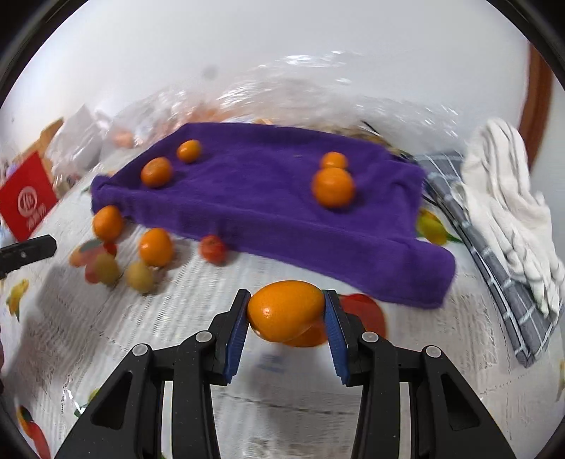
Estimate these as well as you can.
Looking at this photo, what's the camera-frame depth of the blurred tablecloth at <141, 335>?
12.1 cm
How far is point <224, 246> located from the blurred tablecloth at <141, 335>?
9.6 cm
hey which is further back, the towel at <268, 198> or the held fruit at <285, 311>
the towel
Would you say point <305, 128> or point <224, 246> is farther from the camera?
point <305, 128>
